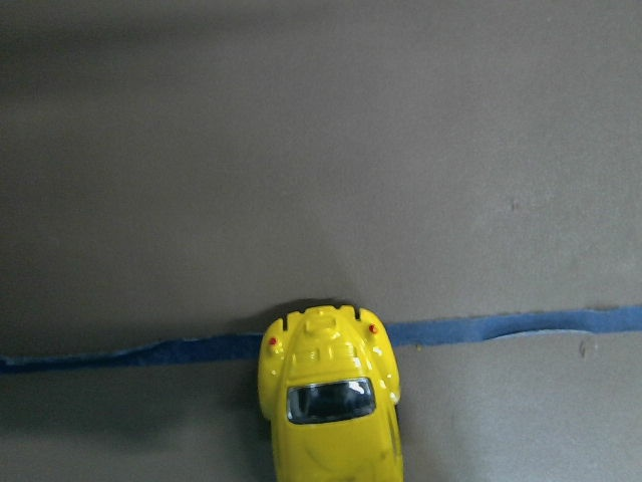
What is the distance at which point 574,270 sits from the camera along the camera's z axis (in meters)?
0.17

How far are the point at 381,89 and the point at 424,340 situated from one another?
0.09 m

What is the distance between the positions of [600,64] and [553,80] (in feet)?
0.06

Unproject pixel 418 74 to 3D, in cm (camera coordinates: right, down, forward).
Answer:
(3.2, -5.5, 15.6)

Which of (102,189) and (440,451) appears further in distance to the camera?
(440,451)

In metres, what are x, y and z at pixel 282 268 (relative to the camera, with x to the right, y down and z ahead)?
(-0.014, 0.010, 0.166)

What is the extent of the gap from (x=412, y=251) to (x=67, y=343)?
0.13m

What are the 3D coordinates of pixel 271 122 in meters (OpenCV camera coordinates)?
(-0.017, -0.040, 0.157)

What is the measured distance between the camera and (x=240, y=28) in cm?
15.1

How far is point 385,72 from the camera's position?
155 millimetres

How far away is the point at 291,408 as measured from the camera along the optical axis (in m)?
0.14

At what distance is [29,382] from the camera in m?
0.17

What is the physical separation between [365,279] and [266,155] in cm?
5.6

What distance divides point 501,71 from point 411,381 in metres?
0.12

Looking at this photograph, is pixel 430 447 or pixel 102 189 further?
pixel 430 447

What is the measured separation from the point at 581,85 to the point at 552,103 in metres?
0.01

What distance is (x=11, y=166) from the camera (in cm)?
15.6

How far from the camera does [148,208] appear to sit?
16.0 centimetres

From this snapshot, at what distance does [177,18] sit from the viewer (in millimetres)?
150

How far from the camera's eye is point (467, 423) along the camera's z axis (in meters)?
0.18

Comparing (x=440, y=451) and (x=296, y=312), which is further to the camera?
(x=440, y=451)
